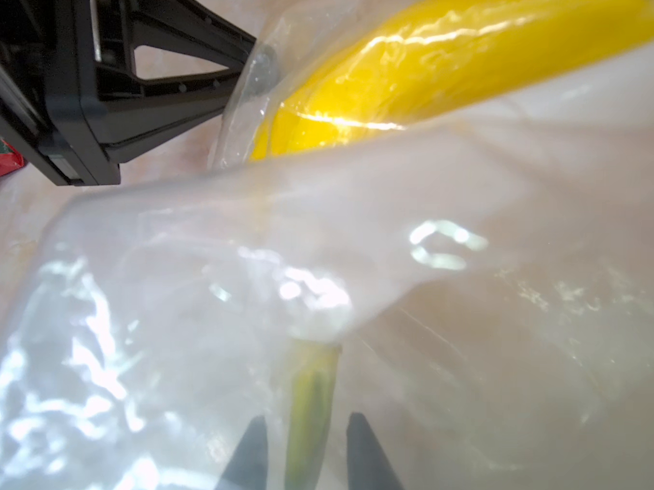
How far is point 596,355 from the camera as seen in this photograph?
125 mm

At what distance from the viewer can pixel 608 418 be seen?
0.118 metres

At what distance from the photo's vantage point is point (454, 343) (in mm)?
137

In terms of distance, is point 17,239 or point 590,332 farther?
point 17,239

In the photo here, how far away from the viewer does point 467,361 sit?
0.440ft

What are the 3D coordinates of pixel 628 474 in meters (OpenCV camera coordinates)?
(0.097, 0.070, 0.112)

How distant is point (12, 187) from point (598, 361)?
0.417m

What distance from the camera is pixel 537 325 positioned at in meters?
0.132

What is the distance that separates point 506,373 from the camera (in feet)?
0.426

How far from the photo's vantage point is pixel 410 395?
135 millimetres

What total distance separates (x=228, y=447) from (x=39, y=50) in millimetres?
151

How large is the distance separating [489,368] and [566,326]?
0.104 ft

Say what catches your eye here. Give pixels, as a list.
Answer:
- green stem (309, 422)

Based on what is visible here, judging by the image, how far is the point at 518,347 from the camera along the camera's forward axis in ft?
0.432

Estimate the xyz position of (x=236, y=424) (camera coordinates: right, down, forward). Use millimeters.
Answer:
(-40, 74, 139)

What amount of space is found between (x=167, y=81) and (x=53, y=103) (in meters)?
0.039
